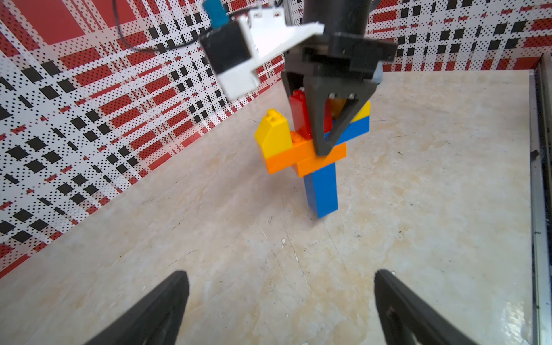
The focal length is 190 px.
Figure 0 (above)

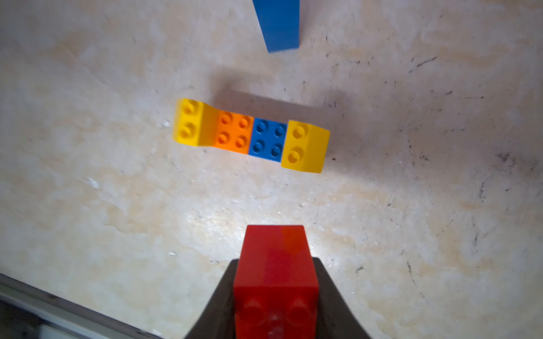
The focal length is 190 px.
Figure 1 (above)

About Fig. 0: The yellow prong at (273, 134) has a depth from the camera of 18.8cm.
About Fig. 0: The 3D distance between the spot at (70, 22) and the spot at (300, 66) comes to 53.3cm.
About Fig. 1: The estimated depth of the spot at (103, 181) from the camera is 23.3cm.
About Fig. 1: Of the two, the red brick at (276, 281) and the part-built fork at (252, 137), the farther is the part-built fork.
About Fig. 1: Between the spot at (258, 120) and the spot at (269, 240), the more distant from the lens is the spot at (258, 120).
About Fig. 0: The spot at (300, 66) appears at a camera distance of 17.8cm.
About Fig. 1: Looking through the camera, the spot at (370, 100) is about 19.4cm away.
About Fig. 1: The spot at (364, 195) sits 20.1cm from the camera.
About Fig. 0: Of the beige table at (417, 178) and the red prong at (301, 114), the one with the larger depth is the beige table.
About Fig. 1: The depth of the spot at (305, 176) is 20.6cm.
